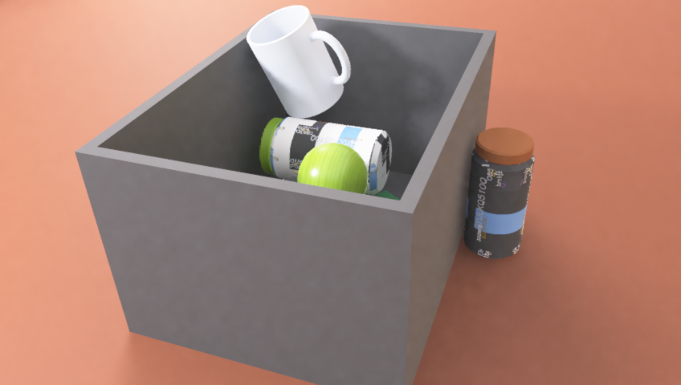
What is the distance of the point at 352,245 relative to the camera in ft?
1.60

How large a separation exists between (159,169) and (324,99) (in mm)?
307

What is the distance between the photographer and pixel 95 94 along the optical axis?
1173mm

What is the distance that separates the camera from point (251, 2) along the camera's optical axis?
5.330 ft

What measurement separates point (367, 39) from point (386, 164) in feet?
0.55

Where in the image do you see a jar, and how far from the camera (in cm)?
(498,192), 68.7 cm

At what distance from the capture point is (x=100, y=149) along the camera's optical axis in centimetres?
54.4

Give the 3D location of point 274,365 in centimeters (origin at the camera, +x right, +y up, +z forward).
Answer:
(-6.4, -16.7, 60.8)

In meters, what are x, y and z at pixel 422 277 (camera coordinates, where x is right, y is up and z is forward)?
(0.072, -0.074, 0.546)

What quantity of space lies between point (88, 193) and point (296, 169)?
0.886 feet

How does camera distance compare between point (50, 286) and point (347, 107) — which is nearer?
point (50, 286)

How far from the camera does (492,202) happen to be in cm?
69.7

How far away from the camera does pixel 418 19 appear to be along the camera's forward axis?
1471 millimetres

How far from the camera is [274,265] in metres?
0.53

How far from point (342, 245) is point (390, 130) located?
408mm

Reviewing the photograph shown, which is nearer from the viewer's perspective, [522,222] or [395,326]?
[395,326]

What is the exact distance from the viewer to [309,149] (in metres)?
0.76

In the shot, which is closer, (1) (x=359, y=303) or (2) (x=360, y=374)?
(1) (x=359, y=303)
